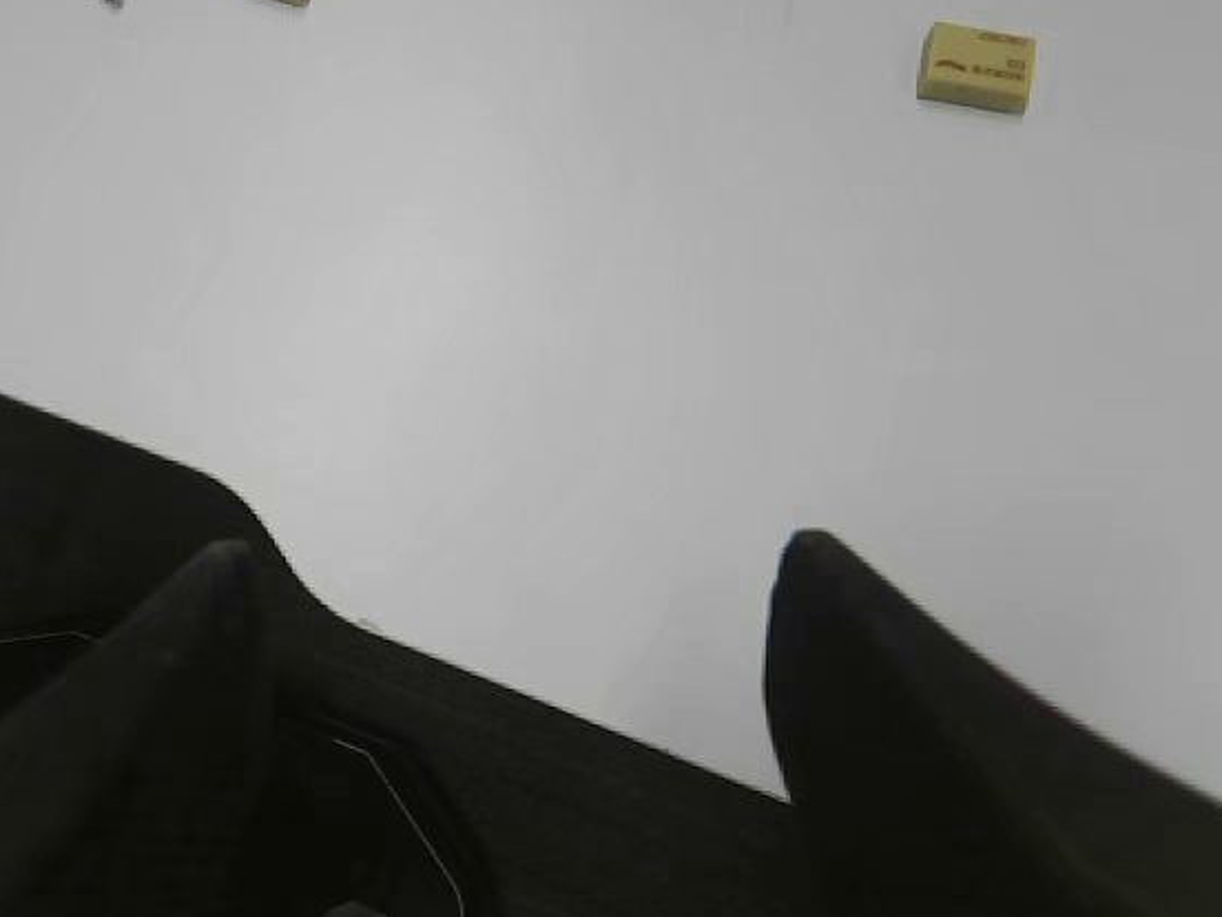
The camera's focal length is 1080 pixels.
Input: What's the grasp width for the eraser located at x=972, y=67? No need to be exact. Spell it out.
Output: three centimetres
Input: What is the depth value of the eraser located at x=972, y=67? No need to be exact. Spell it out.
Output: thirty-four centimetres
